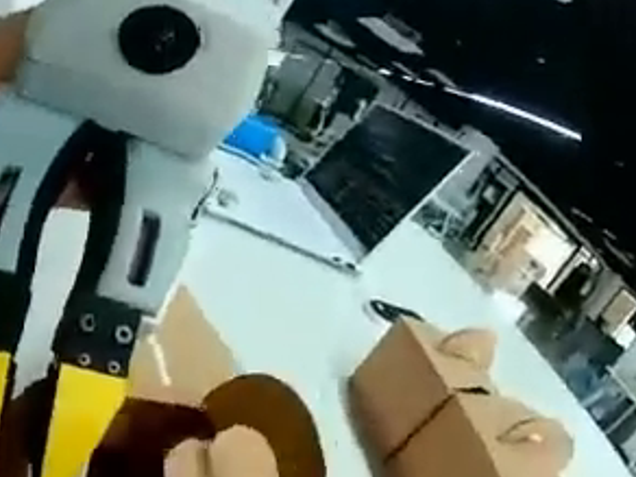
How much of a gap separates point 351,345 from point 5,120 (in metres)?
0.414

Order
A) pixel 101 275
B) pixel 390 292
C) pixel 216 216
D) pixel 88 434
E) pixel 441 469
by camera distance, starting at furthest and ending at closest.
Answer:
1. pixel 390 292
2. pixel 216 216
3. pixel 441 469
4. pixel 101 275
5. pixel 88 434

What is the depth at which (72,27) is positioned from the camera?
103 mm

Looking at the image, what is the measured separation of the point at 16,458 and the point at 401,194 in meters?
0.663

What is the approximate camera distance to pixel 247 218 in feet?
2.033

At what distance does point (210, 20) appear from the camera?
0.109 meters

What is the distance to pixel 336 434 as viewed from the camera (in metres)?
0.326

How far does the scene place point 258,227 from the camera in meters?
0.611

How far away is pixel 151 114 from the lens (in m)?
0.132

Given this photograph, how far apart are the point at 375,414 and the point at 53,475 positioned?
297 mm

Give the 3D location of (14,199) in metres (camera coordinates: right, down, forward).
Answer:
(-0.088, -0.017, 0.115)

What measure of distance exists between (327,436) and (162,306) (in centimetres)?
23.0

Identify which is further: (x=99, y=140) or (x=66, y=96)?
(x=99, y=140)

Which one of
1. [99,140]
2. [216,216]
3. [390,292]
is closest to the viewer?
[99,140]

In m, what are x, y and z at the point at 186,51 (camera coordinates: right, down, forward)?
(-0.034, -0.053, 0.115)

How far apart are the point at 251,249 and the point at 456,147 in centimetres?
35.6

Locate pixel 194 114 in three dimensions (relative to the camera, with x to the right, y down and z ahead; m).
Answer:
(-0.036, -0.039, 0.133)

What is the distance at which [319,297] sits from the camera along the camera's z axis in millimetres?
546

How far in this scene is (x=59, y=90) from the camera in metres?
0.120

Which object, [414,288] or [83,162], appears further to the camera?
[414,288]

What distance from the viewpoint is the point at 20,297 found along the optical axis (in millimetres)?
107

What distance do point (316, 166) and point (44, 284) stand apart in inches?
28.20

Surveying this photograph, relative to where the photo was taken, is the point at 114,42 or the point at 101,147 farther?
the point at 101,147
